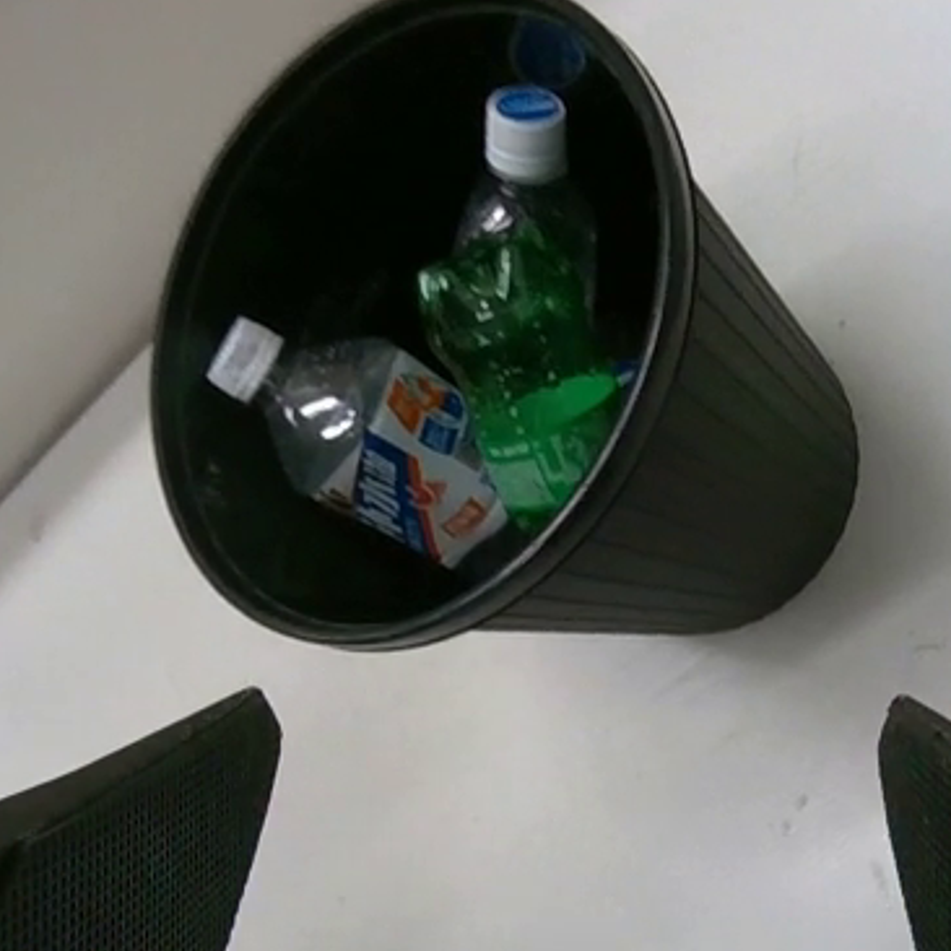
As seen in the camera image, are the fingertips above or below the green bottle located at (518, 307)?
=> below
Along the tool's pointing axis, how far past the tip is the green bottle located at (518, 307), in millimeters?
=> 249
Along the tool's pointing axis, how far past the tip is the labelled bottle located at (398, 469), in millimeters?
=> 224
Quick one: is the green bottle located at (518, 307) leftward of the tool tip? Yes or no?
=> yes
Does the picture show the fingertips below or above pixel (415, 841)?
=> above
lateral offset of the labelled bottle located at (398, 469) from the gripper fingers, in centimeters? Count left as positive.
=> 8
